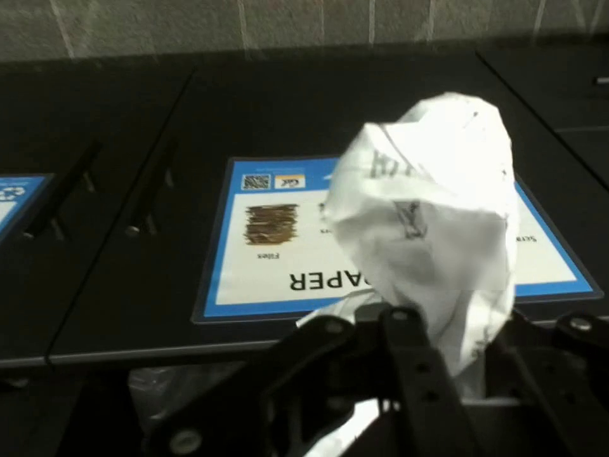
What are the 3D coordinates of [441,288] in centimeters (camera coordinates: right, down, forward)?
(3.8, 1.7, 12.7)

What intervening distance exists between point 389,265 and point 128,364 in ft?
0.82

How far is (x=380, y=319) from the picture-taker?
12.0cm

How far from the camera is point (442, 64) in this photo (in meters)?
0.74

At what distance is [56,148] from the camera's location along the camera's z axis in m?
0.56

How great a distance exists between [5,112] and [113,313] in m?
0.47

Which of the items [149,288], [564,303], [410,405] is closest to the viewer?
[410,405]

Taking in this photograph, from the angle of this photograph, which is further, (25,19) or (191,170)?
(25,19)

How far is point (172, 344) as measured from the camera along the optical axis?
0.32 m

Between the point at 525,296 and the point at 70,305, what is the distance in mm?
331

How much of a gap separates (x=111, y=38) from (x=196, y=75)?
227mm

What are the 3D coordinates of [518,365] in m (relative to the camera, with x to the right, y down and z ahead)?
(0.044, 0.028, 0.094)

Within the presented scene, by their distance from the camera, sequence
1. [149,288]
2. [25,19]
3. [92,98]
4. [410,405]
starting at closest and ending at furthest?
[410,405] < [149,288] < [92,98] < [25,19]

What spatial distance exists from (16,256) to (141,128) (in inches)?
9.80

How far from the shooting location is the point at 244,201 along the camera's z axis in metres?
0.45

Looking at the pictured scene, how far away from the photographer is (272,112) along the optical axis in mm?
618

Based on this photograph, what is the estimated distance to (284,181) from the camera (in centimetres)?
47.4

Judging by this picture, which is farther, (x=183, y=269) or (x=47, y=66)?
(x=47, y=66)

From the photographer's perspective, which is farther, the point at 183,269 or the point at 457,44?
the point at 457,44

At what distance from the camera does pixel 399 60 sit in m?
0.77

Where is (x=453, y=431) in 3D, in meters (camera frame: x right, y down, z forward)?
(0.025, 0.033, 0.075)

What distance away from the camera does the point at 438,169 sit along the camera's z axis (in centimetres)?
12.3
